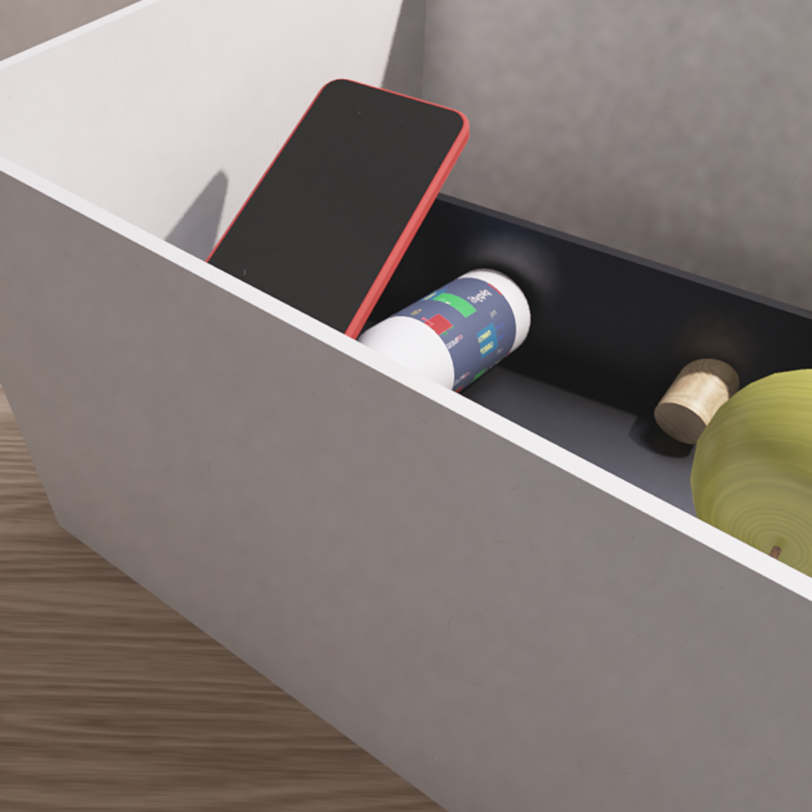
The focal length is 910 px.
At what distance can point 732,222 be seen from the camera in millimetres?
465

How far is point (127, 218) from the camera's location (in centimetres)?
38.5

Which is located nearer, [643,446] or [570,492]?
[570,492]

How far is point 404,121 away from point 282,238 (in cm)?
7.3

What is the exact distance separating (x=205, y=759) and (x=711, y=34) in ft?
1.268

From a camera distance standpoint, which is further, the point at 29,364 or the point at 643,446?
the point at 643,446

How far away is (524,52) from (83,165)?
24.4 cm

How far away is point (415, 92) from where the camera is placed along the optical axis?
52.8 cm

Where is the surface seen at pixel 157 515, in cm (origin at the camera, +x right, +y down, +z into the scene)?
(-9.7, 4.3, 35.7)

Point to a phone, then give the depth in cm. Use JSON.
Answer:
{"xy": [342, 201], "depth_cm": 35.9}

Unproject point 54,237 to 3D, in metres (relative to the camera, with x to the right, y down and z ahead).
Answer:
(-0.104, -0.050, 0.270)

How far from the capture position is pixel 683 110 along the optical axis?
446 mm

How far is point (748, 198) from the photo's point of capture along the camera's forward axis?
1.485 feet

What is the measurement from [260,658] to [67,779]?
3.42 inches

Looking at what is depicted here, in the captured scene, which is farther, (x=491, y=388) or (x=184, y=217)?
(x=491, y=388)

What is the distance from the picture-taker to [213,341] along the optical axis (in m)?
0.250

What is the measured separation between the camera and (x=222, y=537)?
12.99 inches

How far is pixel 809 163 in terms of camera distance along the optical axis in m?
0.424
